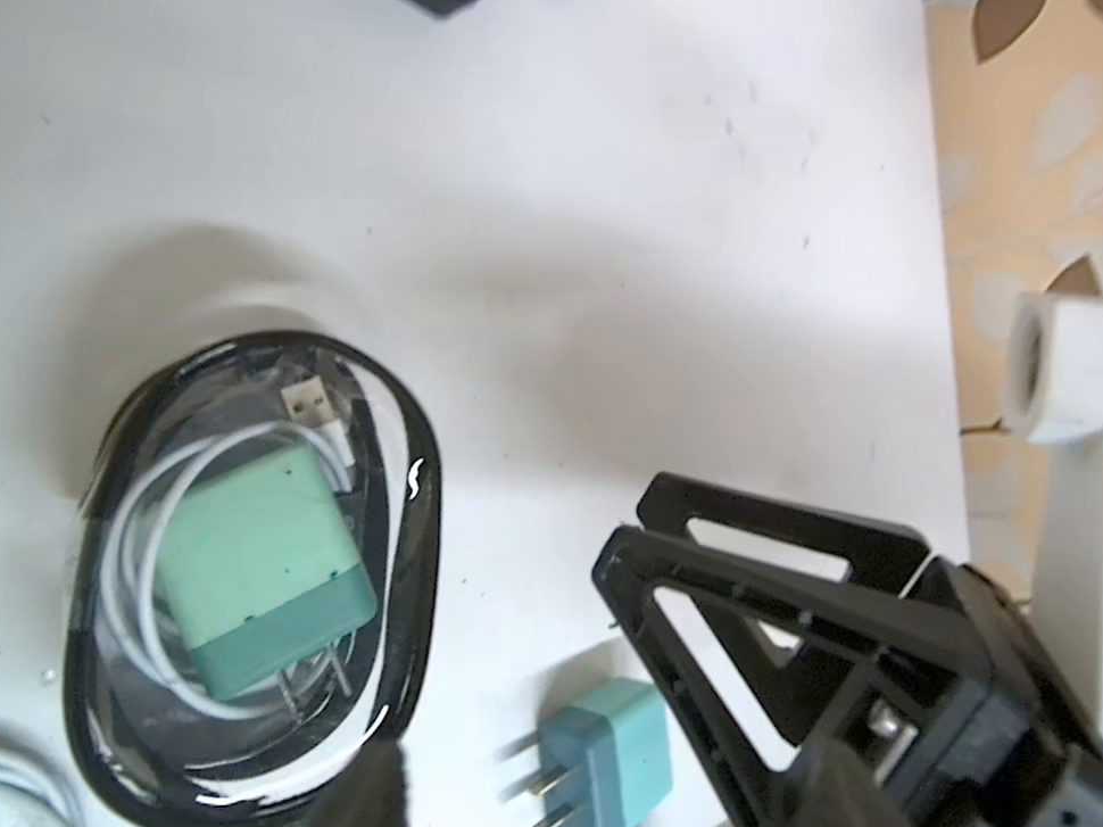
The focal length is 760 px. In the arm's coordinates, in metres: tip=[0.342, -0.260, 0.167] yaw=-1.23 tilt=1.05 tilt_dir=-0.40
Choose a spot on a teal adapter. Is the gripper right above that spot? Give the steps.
Teal adapter: pixel (257, 581)
Spot straight below the gripper: (204, 673)
Gap right in the picture: about 0.009 m
Gap up in the picture: about 0.018 m
Picture right, in the arm's axes = (cos(yaw), sin(yaw)) = (cos(-1.23), sin(-1.23)) = (0.334, -0.942)
Picture up, in the arm's axes = (-sin(yaw), cos(yaw)) = (0.942, 0.334)
Move = gap right * picture right + gap up * picture up = 0.009 * (0.334, -0.942) + 0.018 * (0.942, 0.334) = (0.020, -0.002) m
New position = tip + move = (0.342, -0.260) + (0.020, -0.002) = (0.362, -0.262) m
Length of the move = sqrt(0.020^2 + (-0.002)^2) = 0.02010 m
Lined up (within 0.02 m)? 0.02010 >= 0.02, so no
